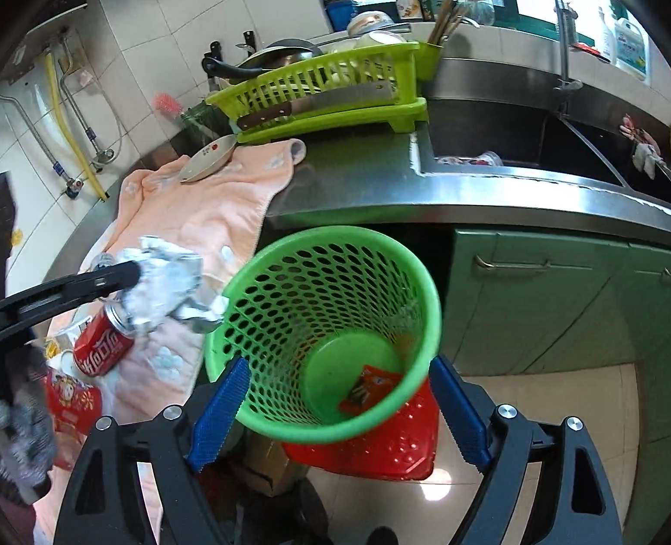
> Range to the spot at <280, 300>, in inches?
Around 15.8 in
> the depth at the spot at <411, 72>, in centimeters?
Around 34.3 cm
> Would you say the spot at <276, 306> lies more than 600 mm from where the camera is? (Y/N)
N
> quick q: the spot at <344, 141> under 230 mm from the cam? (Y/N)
N
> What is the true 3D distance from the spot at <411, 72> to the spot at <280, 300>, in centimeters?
Around 44.0 cm
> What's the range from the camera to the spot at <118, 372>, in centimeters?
Around 25.0 cm
